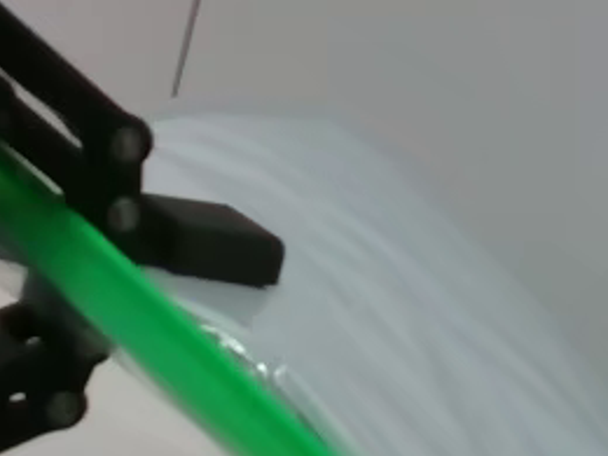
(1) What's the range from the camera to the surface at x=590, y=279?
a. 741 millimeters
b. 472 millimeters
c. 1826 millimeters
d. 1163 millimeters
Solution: b
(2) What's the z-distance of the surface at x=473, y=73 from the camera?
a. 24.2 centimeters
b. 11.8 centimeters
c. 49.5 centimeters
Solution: c
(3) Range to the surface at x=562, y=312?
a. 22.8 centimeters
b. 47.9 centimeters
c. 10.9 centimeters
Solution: b
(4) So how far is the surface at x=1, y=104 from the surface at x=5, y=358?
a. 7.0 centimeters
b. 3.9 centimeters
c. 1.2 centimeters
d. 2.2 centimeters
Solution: b
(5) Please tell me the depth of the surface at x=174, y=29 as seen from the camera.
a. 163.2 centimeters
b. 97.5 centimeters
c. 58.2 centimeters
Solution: c
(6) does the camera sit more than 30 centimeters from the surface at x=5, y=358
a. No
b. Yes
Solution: a
